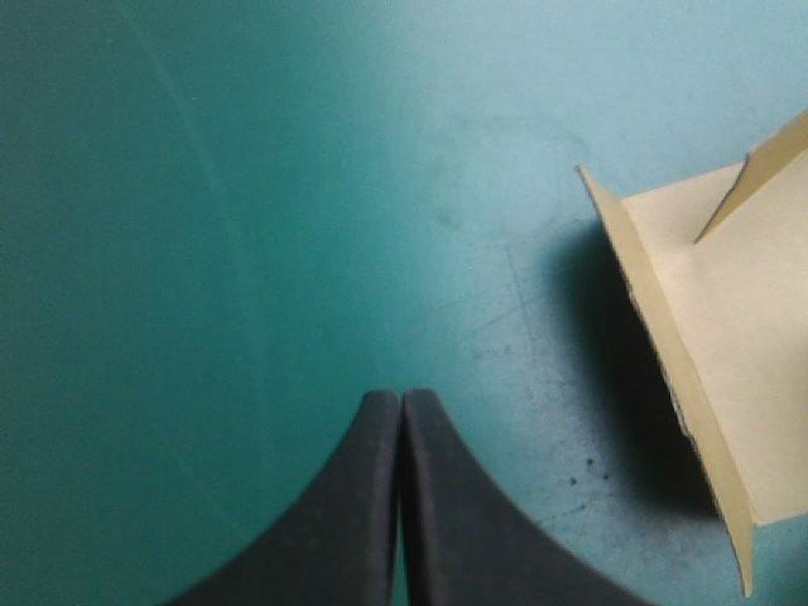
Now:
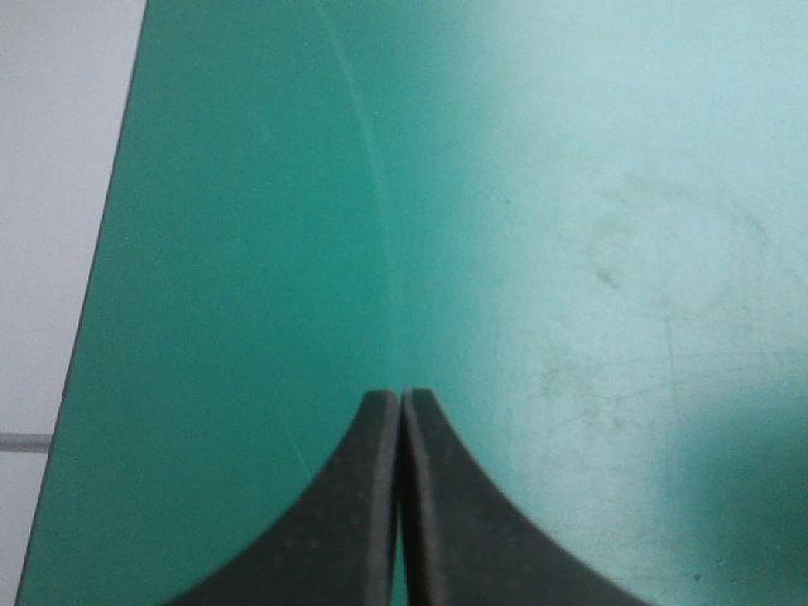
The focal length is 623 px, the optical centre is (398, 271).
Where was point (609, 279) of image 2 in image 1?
[448, 220]
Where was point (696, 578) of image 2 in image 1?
[571, 483]
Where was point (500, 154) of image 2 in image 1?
[326, 119]
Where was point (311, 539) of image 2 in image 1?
on the gripper
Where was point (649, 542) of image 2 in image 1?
[523, 461]
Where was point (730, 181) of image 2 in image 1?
[544, 102]
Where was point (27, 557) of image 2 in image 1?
out of view
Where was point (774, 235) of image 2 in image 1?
[592, 145]
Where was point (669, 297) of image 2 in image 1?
[506, 225]
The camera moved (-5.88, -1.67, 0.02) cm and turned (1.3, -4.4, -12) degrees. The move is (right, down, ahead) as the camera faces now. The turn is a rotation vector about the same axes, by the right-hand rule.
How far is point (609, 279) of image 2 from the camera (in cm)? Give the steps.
Match in image 1: (448, 220)
Lens distortion: small
Without the rotation = (448, 220) rotated by (-1.3, 4.4, 12) degrees = (504, 250)
Parallax in x = 504 − 609 = -105 px
Pixels from centre = 504 − 398 = 106 px
Depth = (focal length × move right − pixels from centre × move ahead) / parallax = (623 × (-5.88) − 106 × 0.02) / (-105) = (-3663.24 − 2.12) / (-105) = -3665.36 / (-105) = 34.9 cm
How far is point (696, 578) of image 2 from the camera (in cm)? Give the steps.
Match in image 1: (571, 483)
Lens distortion: small
Without the rotation = (571, 483) rotated by (-1.3, 4.4, 12) degrees = (574, 541)
Parallax in x = 574 − 696 = -122 px
Pixels from centre = 574 − 398 = 176 px
Depth = (focal length × move right − pixels from centre × move ahead) / parallax = (623 × (-5.88) − 176 × 0.02) / (-122) = (-3663.24 − 3.52) / (-122) = -3666.76 / (-122) = 30.1 cm
